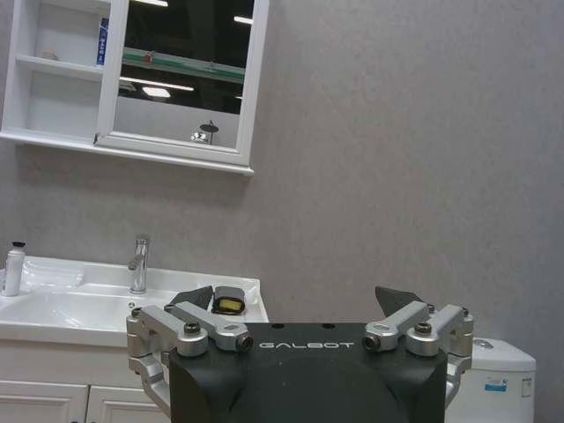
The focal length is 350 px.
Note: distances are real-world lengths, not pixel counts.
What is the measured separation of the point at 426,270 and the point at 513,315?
1.447 feet

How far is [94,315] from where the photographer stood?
3.490 ft

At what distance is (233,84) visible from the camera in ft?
3.734

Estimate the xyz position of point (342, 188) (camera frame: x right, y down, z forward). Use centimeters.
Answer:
(24.6, -9.6, 128.9)

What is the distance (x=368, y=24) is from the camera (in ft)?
4.147

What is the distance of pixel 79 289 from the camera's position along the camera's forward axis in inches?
43.57

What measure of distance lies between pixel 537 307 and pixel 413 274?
22.56 inches

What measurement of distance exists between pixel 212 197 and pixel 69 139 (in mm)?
485

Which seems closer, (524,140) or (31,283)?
(31,283)

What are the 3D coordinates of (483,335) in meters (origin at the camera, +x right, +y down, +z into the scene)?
(0.846, 0.498, 1.391)

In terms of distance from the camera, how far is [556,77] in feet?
4.477

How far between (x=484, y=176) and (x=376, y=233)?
0.497 metres

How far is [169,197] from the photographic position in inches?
47.82

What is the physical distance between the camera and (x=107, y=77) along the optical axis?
1.062m

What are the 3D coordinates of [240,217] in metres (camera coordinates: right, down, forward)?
(-0.133, 0.012, 1.249)

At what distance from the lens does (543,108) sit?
1366mm

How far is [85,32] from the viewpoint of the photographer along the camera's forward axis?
114.3 cm

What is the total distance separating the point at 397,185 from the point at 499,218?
1.495 feet

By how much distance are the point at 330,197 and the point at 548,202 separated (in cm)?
92.4

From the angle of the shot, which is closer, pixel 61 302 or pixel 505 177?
pixel 61 302

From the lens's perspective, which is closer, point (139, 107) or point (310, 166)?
point (139, 107)

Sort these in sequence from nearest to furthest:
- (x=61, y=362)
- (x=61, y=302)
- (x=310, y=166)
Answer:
(x=61, y=362)
(x=61, y=302)
(x=310, y=166)

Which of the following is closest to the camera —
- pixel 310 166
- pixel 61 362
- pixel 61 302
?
pixel 61 362
